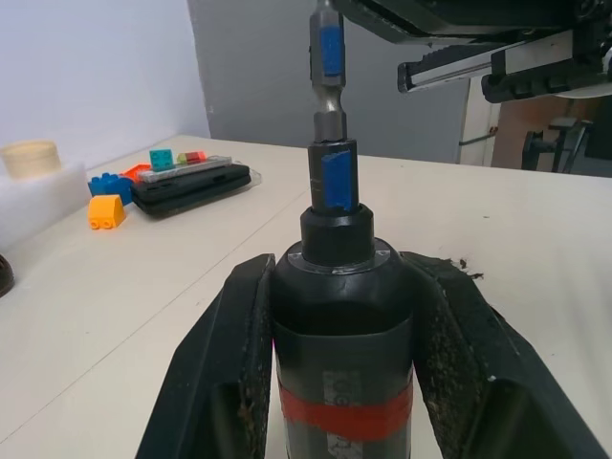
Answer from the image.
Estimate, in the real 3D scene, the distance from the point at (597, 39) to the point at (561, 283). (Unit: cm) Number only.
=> 27.8
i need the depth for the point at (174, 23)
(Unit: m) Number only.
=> 0.805
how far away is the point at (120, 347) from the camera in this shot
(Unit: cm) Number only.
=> 27.8
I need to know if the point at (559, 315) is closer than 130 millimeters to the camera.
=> no
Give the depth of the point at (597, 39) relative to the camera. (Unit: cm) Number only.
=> 9.1
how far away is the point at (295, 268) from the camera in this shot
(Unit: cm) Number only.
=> 8.2
